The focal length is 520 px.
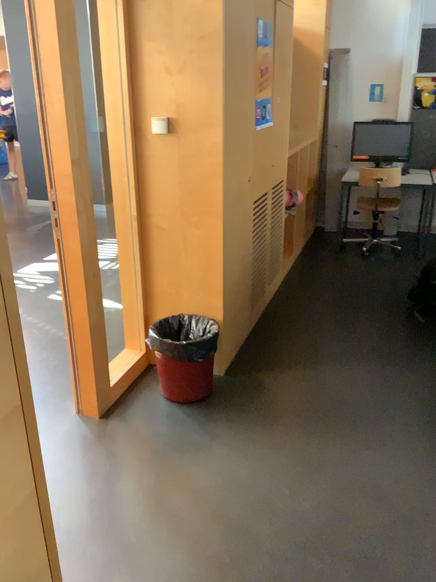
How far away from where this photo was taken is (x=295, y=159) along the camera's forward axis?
15.9 ft

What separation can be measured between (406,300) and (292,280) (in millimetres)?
953

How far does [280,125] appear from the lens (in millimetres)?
3618

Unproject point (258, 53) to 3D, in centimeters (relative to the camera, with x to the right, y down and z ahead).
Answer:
(24, -140, 311)

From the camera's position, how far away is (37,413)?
2.62 meters

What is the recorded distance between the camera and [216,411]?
8.83 feet

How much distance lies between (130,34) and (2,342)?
1.88 meters

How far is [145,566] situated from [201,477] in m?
0.48

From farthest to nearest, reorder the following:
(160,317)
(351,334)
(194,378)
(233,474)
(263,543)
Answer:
(351,334) > (160,317) > (194,378) > (233,474) > (263,543)

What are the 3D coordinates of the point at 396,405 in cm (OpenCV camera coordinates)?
(93, 60, 273)

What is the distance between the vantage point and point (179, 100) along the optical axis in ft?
8.42

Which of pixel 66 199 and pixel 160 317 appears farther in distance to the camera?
pixel 160 317

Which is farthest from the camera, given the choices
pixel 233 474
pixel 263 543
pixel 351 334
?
pixel 351 334

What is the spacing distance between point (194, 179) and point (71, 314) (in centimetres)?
92

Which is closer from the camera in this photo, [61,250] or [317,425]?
[61,250]

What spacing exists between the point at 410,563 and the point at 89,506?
1.20 metres

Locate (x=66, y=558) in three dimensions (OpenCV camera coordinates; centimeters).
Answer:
(-53, 94, 183)

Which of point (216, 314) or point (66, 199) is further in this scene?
point (216, 314)

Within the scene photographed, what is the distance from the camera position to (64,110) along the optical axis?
211 centimetres

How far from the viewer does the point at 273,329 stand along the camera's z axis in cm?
360

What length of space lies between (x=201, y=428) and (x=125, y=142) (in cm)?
148

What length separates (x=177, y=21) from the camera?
2424mm

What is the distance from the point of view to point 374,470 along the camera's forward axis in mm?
2263
